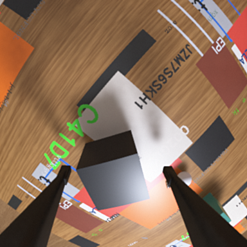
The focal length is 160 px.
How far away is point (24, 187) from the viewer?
205 millimetres

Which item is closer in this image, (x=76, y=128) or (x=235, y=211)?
(x=76, y=128)

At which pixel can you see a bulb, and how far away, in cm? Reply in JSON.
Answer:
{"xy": [184, 177], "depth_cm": 19.2}

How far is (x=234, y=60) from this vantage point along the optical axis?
0.542 feet

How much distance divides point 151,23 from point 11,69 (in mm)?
169

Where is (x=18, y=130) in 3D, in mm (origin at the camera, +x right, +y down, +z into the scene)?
(-134, 10, 176)

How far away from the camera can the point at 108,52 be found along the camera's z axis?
15.7 centimetres

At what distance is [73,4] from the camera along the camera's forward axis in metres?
0.136

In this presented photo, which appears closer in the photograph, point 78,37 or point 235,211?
point 78,37

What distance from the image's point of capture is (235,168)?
0.218 metres

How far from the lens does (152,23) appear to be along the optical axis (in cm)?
14.9

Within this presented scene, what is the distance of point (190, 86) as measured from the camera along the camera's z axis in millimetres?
173

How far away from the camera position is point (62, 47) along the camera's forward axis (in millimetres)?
151

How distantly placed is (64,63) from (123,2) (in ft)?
0.308

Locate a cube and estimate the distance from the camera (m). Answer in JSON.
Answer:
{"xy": [112, 172], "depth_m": 0.136}

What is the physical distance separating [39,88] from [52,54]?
4.1 centimetres

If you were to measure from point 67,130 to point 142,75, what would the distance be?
0.343 feet

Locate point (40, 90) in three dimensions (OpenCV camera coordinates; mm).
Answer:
(-93, -38, 164)
